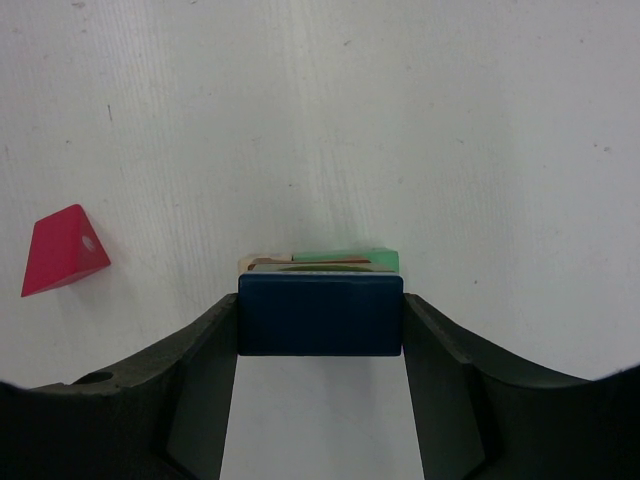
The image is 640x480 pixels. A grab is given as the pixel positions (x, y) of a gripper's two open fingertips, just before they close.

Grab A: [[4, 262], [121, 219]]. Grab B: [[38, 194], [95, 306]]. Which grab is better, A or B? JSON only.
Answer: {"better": "A", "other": "slips"}

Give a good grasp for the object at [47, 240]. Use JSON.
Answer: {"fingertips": [[24, 265], [106, 227]]}

